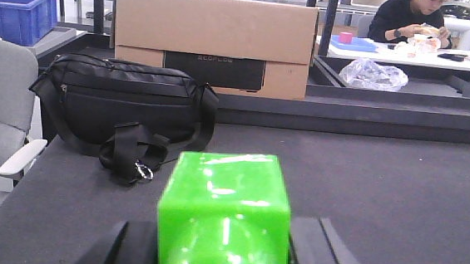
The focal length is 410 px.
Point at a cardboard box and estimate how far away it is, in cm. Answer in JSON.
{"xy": [248, 47], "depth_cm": 92.9}
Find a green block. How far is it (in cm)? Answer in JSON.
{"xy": [224, 207], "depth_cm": 9.1}
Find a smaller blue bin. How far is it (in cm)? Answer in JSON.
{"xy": [15, 11], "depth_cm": 138.8}
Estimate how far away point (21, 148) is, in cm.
110.1
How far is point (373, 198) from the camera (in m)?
0.741
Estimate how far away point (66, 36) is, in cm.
167.9
